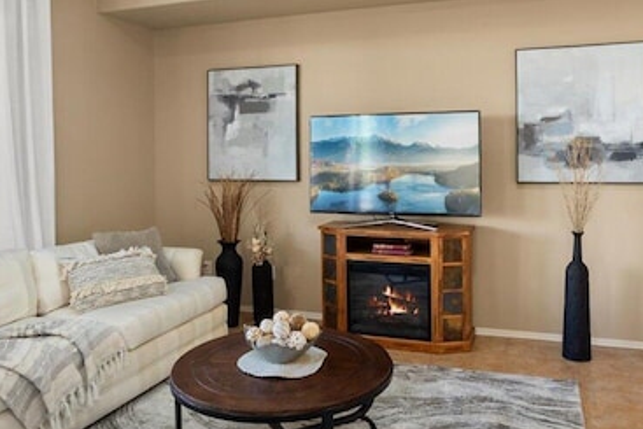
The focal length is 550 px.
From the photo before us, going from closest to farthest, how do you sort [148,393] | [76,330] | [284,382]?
[284,382]
[76,330]
[148,393]

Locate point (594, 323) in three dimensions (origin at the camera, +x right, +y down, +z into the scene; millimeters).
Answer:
(1936, 759, 3884)

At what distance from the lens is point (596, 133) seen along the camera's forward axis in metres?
3.65

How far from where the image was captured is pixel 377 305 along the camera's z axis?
4.03m

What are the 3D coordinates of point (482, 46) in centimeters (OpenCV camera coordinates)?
(119, -124, 391)

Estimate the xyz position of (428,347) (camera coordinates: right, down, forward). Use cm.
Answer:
(74, 90, 383)

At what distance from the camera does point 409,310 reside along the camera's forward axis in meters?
3.93

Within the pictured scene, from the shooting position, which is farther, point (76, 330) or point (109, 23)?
point (109, 23)

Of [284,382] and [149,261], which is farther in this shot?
[149,261]

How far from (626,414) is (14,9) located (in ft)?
14.4

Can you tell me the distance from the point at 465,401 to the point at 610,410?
2.44ft

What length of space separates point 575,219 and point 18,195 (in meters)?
3.69

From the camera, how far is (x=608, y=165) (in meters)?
3.65

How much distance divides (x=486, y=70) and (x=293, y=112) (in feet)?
5.15

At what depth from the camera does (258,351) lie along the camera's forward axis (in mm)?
2512

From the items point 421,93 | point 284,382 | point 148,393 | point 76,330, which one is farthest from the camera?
point 421,93

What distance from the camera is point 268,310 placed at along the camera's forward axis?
4.49 meters

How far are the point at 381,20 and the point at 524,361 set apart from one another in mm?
2670

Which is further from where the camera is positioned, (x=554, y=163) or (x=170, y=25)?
(x=170, y=25)

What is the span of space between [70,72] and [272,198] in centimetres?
182

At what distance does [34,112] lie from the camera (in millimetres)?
3836

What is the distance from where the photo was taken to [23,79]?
12.2 feet

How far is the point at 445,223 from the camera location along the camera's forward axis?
163 inches
